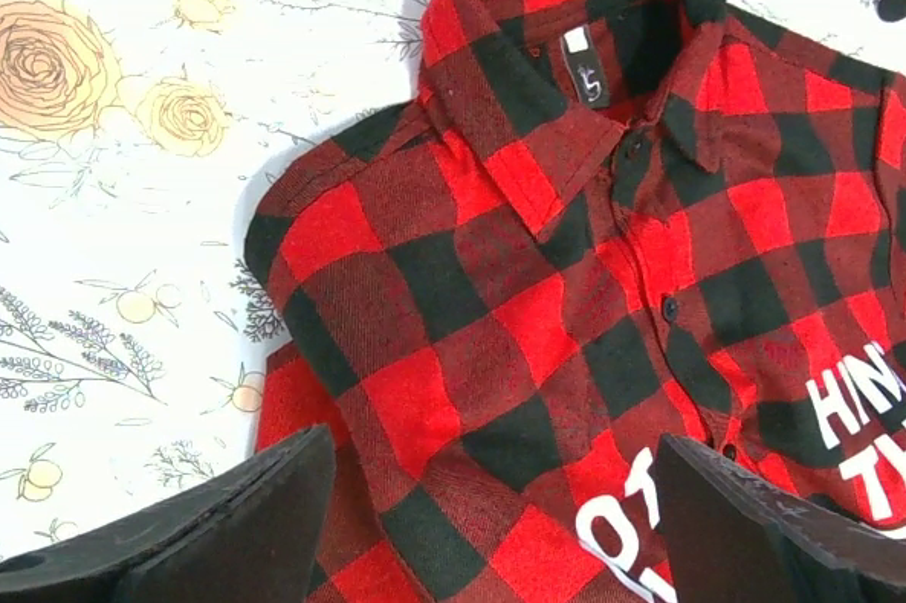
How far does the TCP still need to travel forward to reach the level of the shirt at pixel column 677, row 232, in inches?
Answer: 6.7
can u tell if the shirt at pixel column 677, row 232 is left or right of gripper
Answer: right
